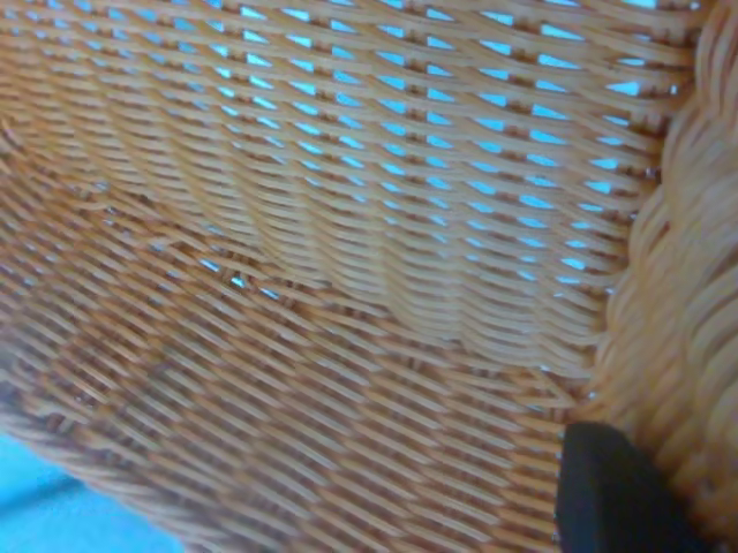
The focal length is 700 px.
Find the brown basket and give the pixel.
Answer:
[347, 264]

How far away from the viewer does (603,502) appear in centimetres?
9.6
